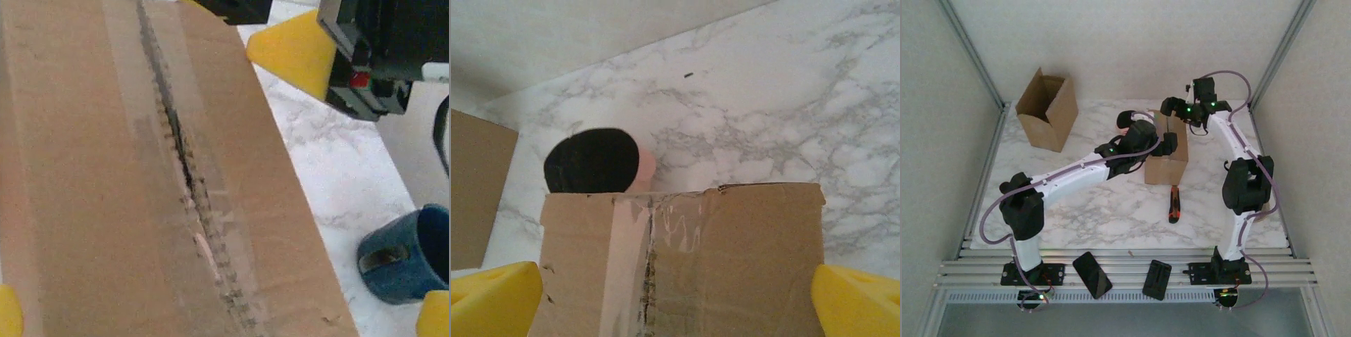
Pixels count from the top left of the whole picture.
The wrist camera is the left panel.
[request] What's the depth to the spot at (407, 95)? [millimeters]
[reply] 195 mm
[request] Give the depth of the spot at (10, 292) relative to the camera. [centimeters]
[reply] 9.0 cm
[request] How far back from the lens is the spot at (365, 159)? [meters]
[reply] 0.535 m
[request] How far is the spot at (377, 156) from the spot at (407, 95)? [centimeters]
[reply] 37.7 cm
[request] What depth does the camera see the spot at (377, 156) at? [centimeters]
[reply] 55.1 cm
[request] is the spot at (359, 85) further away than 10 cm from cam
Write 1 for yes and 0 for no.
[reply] 1
